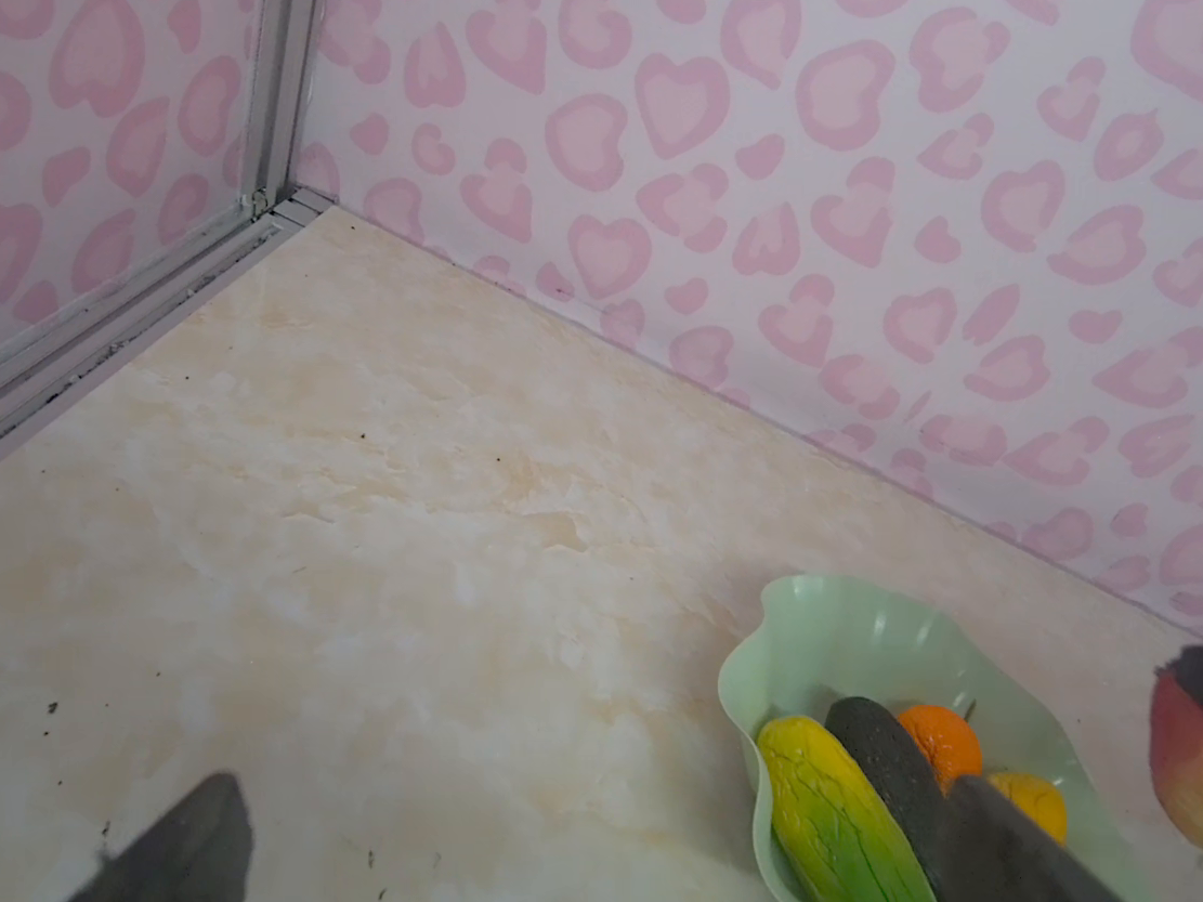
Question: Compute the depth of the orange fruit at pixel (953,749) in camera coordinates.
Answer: 15.1 inches

